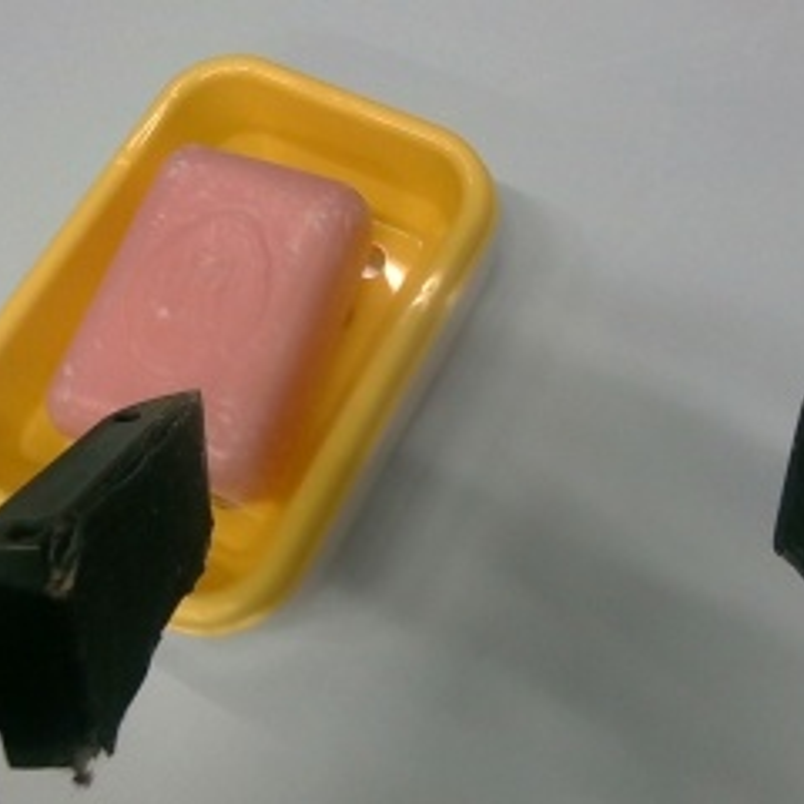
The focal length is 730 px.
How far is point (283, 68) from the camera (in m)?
0.185
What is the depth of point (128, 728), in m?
0.172
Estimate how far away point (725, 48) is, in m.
0.223
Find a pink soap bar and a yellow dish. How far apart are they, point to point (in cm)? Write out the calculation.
Pink soap bar: pixel (216, 309), depth ≈ 15.7 cm
Yellow dish: pixel (242, 105), depth ≈ 19.3 cm
Difference in the image plane ≈ 5.9 cm
Depth difference = 19.3 - 15.7 = 3.6 cm
Straight-line distance = √(difference in the image plane² + depth difference²) = √(5.9² + 3.6²) = 6.9 cm
